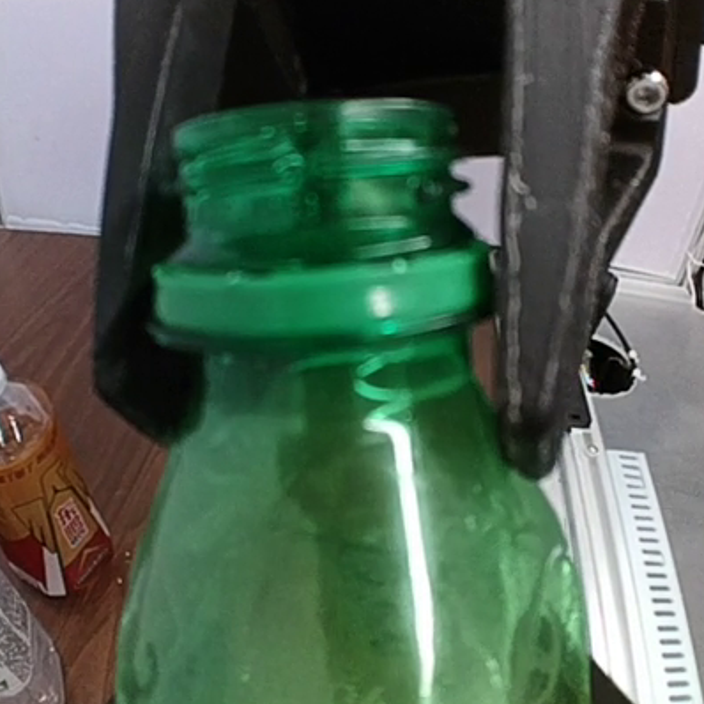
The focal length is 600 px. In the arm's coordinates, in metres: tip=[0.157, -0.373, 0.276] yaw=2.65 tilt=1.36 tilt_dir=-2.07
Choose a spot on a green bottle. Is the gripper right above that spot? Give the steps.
Green bottle: at (351, 577)
Where the gripper would land: (370, 646)
Error right in the image ~ -0.004 m
Error up in the image ~ -0.016 m, ignoring height (the point only appears above the landing spot because of the viewpoint)
Image right, in the arm's axes = (cos(yaw), sin(yaw)) = (cos(2.65), sin(2.65)) = (-0.882, 0.472)
Image up, in the arm's axes = (-sin(yaw), cos(yaw)) = (-0.472, -0.882)
Move = error right * image right + error up * image up = -0.004 * (-0.882, 0.472) + (-0.016) * (-0.472, -0.882) = (0.011, 0.012) m
Target = tip + move = (0.157, -0.373) + (0.011, 0.012) = (0.168, -0.361) m
Length of the move = sqrt(0.011**2 + 0.012**2) = 0.016 m
Lined up (within 0.02 m)? 0.016 < 0.02, so yes
